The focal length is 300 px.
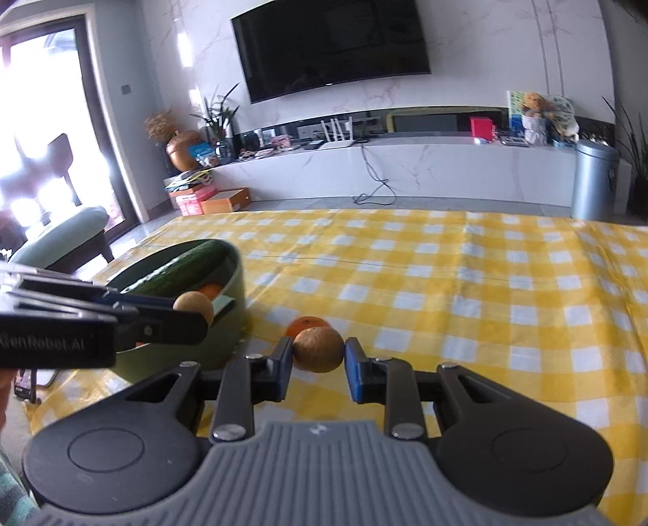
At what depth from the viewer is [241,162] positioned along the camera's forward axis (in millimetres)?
1991

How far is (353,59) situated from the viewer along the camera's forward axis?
4.731 feet

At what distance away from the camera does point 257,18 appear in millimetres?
1443

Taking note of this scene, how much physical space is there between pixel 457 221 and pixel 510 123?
1.469 m

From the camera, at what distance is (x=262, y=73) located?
1.690 meters

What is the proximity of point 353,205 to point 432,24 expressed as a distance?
1.208 metres

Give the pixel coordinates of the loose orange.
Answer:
[306,324]

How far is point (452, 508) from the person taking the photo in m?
0.033

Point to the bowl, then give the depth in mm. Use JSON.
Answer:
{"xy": [239, 283], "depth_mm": 272}

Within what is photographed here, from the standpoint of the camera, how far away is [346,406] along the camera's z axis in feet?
0.730

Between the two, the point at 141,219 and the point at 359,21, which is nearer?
the point at 359,21

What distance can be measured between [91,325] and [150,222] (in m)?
2.822

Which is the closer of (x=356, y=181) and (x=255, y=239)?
(x=255, y=239)

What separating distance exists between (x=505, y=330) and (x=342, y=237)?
0.281 meters

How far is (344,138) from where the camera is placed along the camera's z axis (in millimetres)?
1789

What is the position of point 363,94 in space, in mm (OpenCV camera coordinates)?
(272, -1097, 1626)

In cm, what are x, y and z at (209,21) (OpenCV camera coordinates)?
(-83.7, -192.5, 161.7)

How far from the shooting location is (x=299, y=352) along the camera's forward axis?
14.2cm
